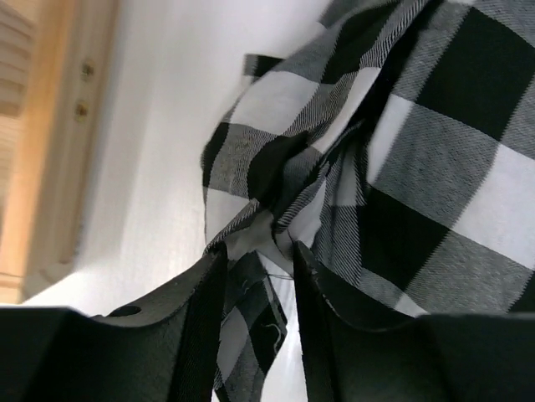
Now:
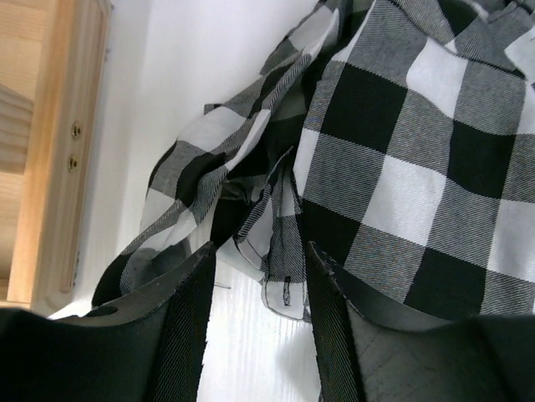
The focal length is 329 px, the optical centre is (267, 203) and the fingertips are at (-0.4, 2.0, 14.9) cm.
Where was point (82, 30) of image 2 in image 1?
out of view
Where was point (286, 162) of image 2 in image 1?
[351, 137]
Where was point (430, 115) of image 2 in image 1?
out of view
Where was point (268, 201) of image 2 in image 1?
[322, 184]
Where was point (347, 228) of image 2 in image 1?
[429, 233]
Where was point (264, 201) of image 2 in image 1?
[318, 183]
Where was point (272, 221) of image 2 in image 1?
[322, 209]
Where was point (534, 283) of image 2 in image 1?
out of view
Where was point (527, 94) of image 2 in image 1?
out of view
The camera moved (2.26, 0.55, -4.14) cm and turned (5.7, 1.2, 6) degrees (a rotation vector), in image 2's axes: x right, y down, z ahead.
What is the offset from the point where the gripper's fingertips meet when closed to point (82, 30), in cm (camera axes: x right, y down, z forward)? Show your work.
Match in image 1: out of view, so can't triangulate
Depth ≈ 21.3 cm
Right of the camera ≈ -12.2 cm
Down from the camera ≈ -11.4 cm
From the fingertips = (right, down, depth) - fingertips = (-12.2, -11.4, 21.3) - (-0.4, 2.0, 14.9) = (-11.8, -13.4, 6.4) cm
If I closed now, would that point be between the fingertips? no
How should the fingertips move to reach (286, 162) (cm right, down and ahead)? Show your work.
Match in image 1: (351, 137)
Lens distortion: small
Without the rotation = (351, 137) rotated by (-5.7, -1.2, -6) degrees = (337, 163)
Parallax in x = 337 - 286 = 51 px
Pixels from centre = 337 - 267 = 70 px
Depth = (focal length · move right - pixels from centre · move ahead) / parallax = (329 · 2.26 - 70 · (-4.14)) / 51 = (743.54 - (-289.8)) / 51 = 1033.34 / 51 = 20.3 cm
Right of the camera = (x - centre x) · depth / focal length = (286 - 267) · 20.3 / 329 = 1.2 cm
Down from the camera = (y - centre y) · depth / focal length = (162 - 203) · 20.3 / 329 = -2.5 cm
From the fingertips = (right, down, depth) - fingertips = (1.2, -2.5, 20.3) - (-0.4, 2.0, 14.9) = (1.6, -4.5, 5.4) cm
If I closed now, would that point be between the fingertips? no
